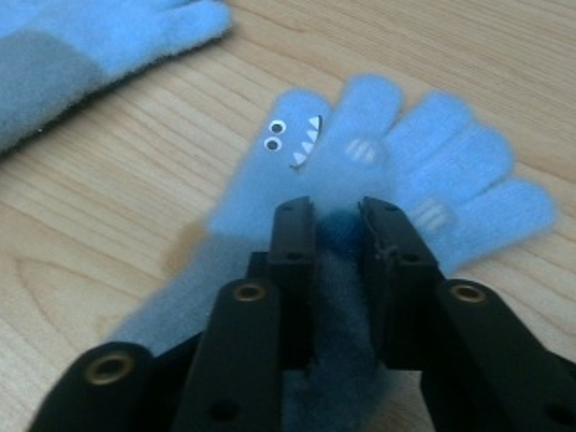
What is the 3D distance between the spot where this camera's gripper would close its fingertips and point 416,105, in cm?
5.9

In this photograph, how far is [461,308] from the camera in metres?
0.065

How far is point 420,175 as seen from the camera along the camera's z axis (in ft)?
0.349

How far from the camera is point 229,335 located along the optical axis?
0.061 m

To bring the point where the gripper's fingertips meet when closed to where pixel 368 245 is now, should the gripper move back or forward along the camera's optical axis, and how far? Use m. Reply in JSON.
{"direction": "back", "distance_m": 0.023}

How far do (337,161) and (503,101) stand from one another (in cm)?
8.2

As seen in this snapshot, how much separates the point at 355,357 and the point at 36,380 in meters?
0.079

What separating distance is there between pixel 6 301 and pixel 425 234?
4.42 inches

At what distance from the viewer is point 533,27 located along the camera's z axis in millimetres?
165

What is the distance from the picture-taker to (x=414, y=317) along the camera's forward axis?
7.5cm

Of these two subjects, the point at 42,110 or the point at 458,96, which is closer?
the point at 42,110

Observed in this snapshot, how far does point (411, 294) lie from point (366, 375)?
23 millimetres

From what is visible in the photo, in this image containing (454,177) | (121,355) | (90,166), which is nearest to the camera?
(121,355)

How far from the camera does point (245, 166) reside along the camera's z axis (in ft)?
0.403

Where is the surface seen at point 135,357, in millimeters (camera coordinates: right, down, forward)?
(-24, 22, 61)

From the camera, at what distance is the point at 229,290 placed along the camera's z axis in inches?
2.84

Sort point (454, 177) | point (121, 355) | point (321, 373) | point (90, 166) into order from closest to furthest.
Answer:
point (121, 355)
point (321, 373)
point (454, 177)
point (90, 166)

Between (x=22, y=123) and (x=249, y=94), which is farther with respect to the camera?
(x=249, y=94)

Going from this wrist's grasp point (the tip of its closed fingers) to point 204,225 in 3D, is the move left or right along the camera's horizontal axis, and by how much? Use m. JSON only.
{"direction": "left", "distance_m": 0.036}

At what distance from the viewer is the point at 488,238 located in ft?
0.323

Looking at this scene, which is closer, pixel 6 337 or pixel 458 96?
pixel 6 337

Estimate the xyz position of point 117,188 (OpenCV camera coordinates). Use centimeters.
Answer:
(-5.3, -0.9, 12.3)

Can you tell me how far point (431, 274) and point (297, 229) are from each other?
29 mm

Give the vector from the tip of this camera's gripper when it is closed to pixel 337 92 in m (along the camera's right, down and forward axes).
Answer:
(0.007, -0.054, 0.032)

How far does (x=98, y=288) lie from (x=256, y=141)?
66mm

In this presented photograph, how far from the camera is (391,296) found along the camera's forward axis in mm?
75

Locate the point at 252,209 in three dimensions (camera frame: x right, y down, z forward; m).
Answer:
(-0.009, -0.002, 0.101)
